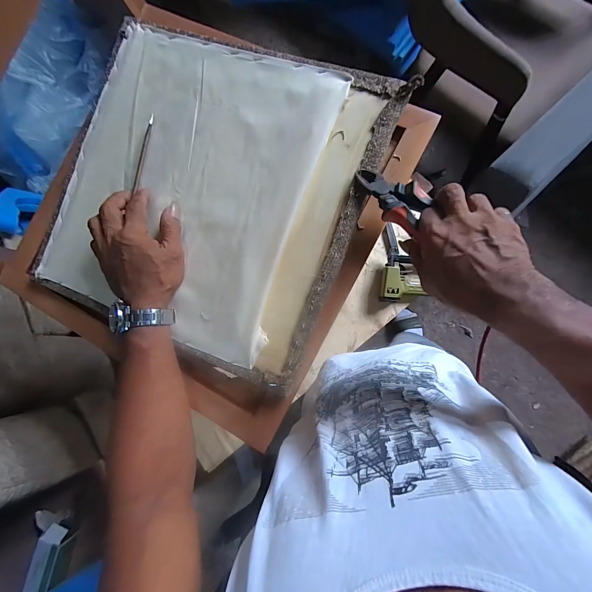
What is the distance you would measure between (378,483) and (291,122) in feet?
1.280

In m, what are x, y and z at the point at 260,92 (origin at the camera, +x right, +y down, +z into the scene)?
(-0.045, -0.260, 0.369)

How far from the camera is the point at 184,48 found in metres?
0.390

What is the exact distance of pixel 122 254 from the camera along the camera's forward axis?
33.2 cm

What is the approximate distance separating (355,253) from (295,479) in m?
0.260

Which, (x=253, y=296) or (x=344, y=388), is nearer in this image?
(x=253, y=296)

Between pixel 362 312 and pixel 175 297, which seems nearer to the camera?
pixel 175 297

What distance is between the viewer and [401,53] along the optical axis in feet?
2.906

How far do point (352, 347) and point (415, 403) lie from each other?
46.3 centimetres

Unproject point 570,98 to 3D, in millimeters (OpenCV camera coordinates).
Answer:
(650, -467, 683)

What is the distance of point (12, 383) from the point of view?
0.664m

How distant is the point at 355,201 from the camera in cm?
34.3

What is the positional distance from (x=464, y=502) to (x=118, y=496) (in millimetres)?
302

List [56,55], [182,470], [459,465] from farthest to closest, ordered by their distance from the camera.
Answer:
[56,55], [182,470], [459,465]

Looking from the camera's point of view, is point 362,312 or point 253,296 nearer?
point 253,296

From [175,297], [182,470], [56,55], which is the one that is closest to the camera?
[182,470]

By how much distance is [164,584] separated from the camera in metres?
0.230

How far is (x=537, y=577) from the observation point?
0.147 m

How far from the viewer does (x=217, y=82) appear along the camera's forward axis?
0.380 m

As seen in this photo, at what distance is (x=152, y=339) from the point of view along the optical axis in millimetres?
331

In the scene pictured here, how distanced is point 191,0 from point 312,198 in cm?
132.5

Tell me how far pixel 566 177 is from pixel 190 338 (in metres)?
1.360

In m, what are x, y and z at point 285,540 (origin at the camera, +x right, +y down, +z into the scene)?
(-0.008, 0.183, 0.216)
